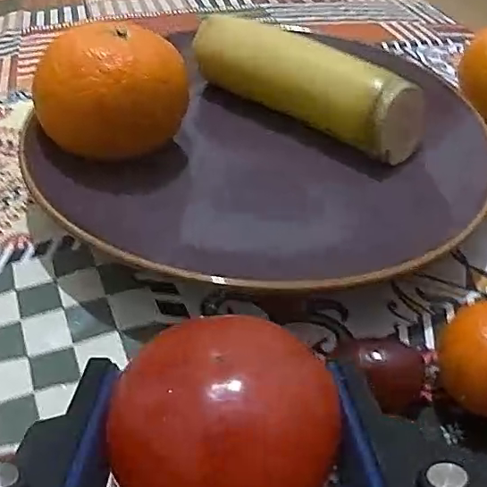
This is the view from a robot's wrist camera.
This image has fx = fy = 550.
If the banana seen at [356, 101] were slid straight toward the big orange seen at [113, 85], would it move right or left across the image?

left

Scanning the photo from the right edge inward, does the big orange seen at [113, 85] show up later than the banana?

yes

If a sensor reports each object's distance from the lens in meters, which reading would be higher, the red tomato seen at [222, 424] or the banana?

the banana

